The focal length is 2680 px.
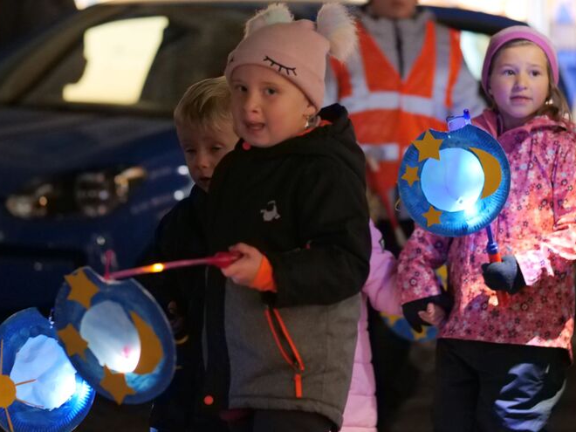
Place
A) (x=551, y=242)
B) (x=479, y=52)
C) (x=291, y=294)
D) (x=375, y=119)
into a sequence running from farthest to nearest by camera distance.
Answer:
(x=479, y=52), (x=375, y=119), (x=551, y=242), (x=291, y=294)

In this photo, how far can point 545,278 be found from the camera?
7500 mm

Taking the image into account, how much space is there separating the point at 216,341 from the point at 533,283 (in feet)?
3.62

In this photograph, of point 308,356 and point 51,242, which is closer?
point 308,356

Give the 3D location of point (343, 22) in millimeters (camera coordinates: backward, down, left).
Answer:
(-6878, -497, -142)

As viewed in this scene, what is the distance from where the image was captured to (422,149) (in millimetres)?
7145

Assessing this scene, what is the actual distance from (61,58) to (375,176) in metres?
3.30

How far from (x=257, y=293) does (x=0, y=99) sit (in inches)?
258

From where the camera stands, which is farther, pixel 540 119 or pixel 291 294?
pixel 540 119

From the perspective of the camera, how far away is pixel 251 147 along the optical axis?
6.67 m

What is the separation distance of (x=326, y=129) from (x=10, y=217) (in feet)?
15.7

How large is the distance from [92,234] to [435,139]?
4211mm

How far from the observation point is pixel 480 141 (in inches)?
277

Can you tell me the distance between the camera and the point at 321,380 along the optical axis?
6.51 meters

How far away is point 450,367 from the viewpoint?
25.6 ft

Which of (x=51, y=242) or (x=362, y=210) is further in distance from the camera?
(x=51, y=242)

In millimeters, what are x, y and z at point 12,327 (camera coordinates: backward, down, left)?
(-7059, 294, 724)

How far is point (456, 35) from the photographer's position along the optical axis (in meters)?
11.0

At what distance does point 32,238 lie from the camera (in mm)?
11208

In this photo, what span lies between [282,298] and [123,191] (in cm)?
511

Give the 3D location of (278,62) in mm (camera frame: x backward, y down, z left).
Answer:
(-6618, -379, 23)

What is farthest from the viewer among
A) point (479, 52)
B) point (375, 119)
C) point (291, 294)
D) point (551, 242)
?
point (479, 52)

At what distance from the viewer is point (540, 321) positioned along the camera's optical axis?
7528mm
